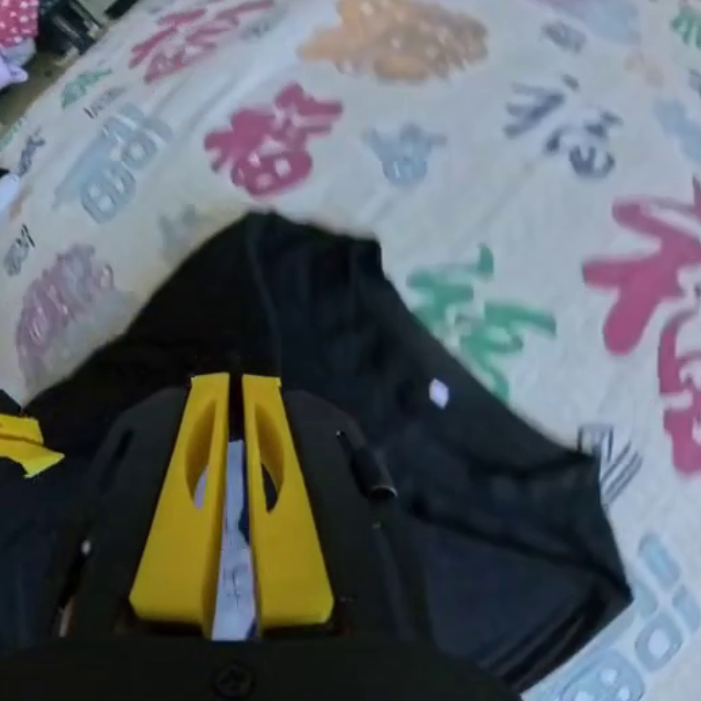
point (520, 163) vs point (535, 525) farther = point (520, 163)
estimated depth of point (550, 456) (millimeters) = 226
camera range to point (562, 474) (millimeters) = 220
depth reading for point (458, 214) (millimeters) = 273
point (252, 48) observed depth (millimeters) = 354
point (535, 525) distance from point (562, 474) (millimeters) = 36
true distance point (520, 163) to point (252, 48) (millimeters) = 316
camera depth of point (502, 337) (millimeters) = 248
